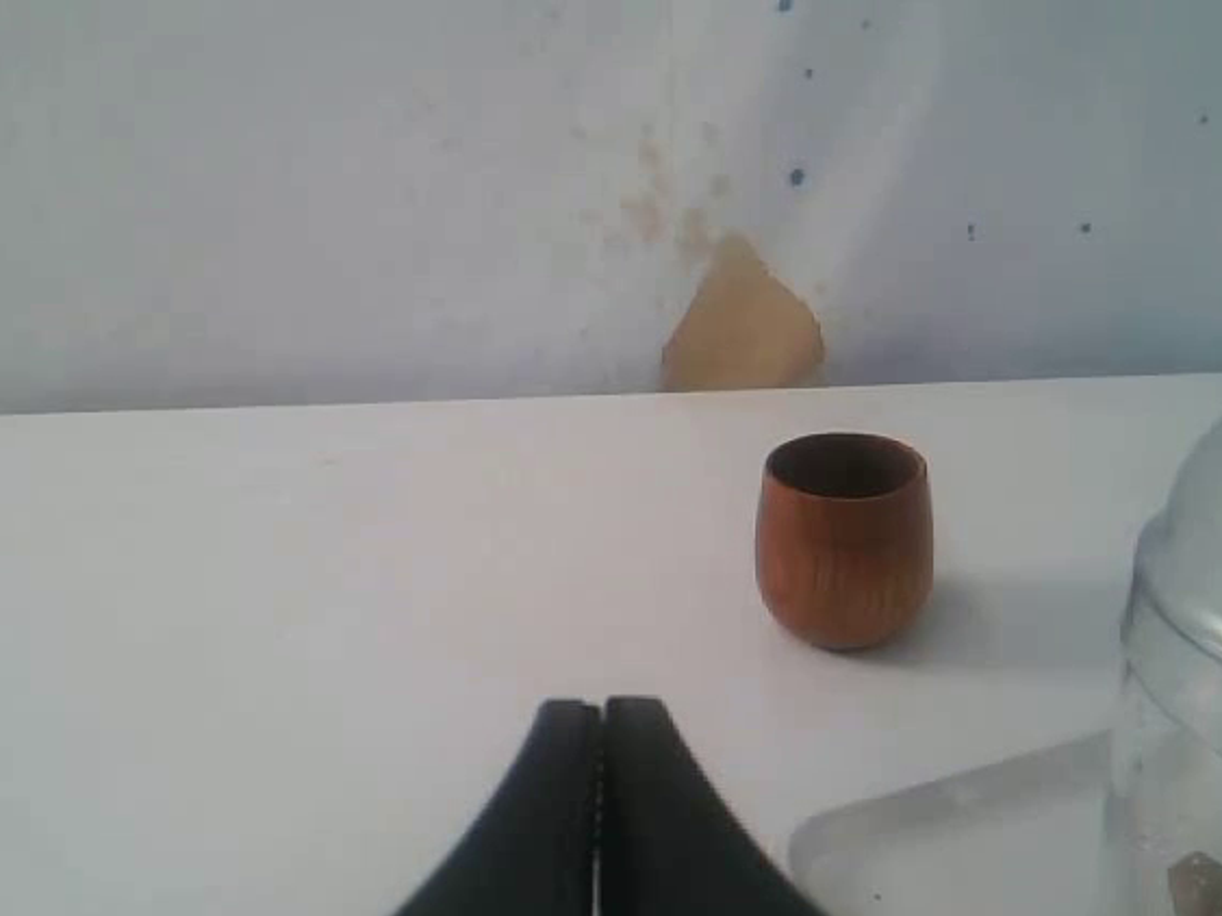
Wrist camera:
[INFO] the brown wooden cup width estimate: 2.7 inches
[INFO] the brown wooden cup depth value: 16.1 inches
